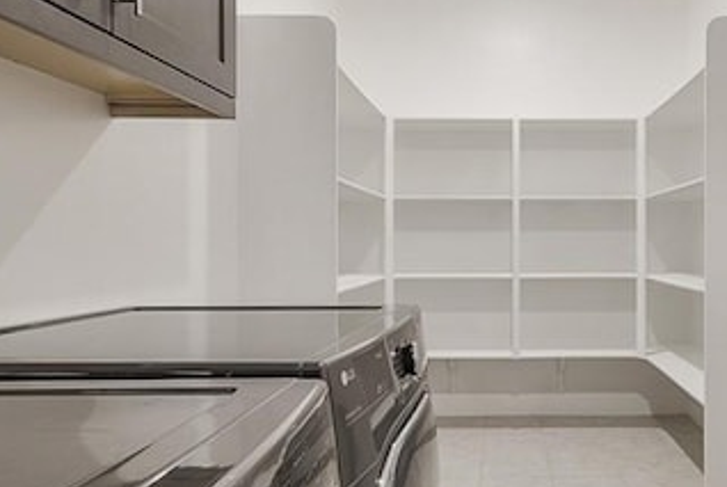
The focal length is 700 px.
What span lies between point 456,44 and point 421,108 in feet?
1.40

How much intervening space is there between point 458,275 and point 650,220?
1154mm

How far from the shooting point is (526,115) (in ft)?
13.2

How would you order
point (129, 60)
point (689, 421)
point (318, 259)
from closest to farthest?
point (129, 60) → point (318, 259) → point (689, 421)

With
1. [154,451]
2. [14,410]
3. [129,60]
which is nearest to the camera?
[154,451]

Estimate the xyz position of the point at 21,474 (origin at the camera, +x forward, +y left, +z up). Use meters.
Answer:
(0.53, 0.22, -0.16)

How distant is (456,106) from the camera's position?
4091 millimetres

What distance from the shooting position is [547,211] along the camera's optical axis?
4.00 metres

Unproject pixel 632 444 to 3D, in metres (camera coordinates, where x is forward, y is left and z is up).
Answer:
(3.39, -1.37, -1.03)

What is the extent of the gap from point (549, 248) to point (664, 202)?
71 cm

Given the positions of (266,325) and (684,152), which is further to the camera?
(684,152)

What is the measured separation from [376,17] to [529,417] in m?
2.50

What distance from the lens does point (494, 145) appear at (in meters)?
4.08

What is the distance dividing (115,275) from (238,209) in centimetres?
80

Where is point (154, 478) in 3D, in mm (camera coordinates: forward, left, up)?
(487, 129, -151)

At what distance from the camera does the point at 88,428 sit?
658 mm

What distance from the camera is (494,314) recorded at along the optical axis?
410cm

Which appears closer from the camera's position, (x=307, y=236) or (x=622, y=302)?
(x=307, y=236)

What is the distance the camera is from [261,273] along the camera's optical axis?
2.59 m

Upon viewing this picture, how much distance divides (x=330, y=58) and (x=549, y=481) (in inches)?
76.6

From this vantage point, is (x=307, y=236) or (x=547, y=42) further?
(x=547, y=42)

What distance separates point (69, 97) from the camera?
5.35 ft

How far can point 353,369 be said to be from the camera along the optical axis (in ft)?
2.98
